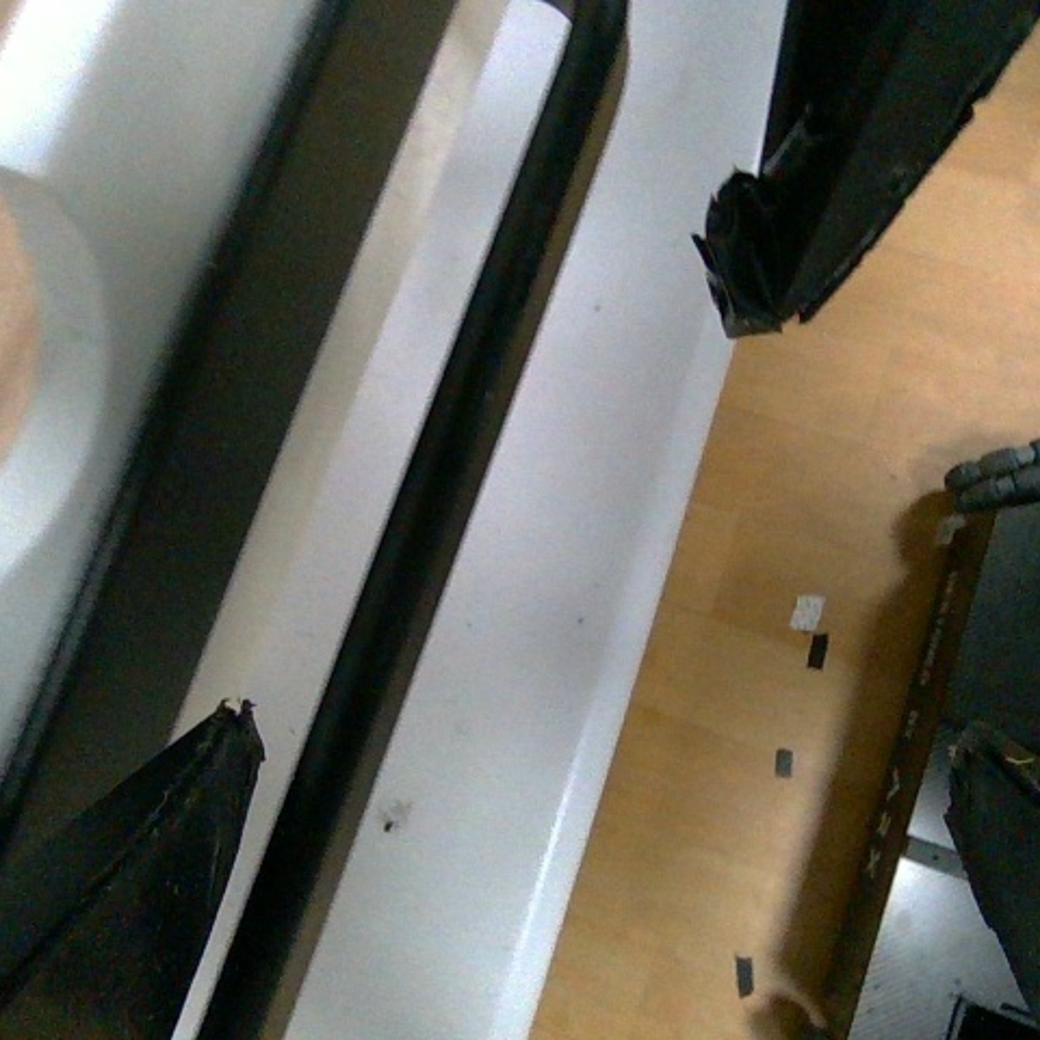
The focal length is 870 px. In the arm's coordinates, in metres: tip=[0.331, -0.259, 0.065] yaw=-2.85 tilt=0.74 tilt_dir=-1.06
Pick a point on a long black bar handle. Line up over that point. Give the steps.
Long black bar handle: at (501, 282)
Spot straight below the gripper: (635, 707)
Gap right in the image: about -0.011 m
Gap up in the image: about 0.053 m
Image right, in the arm's axes = (cos(yaw), sin(yaw)) = (cos(-2.85), sin(-2.85)) = (-0.958, -0.287)
Image up, in the arm's axes = (-sin(yaw), cos(yaw)) = (0.287, -0.958)
Move = gap right * image right + gap up * image up = -0.011 * (-0.958, -0.287) + 0.053 * (0.287, -0.958) = (0.026, -0.048) m
Goal = tip + move = (0.331, -0.259) + (0.026, -0.048) = (0.357, -0.307) m
Distance to move = sqrt(0.026^2 + (-0.048)^2) = 0.055 m
Lined up already (within 0.02 m)? 0.055 >= 0.02, so no
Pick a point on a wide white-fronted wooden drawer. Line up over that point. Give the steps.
Wide white-fronted wooden drawer: at (557, 609)
Spot straight below the gripper: (635, 707)
Gap right in the image: about -0.023 m
Gap up in the image: about 0.028 m
Image right, in the arm's axes = (cos(yaw), sin(yaw)) = (cos(-2.85), sin(-2.85)) = (-0.958, -0.287)
Image up, in the arm's axes = (-sin(yaw), cos(yaw)) = (0.287, -0.958)
Move = gap right * image right + gap up * image up = -0.023 * (-0.958, -0.287) + 0.028 * (0.287, -0.958) = (0.030, -0.020) m
Goal = tip + move = (0.331, -0.259) + (0.030, -0.020) = (0.361, -0.279) m
Distance to move = sqrt(0.030^2 + (-0.020)^2) = 0.036 m
Lined up already (within 0.02 m)? 0.036 >= 0.02, so no
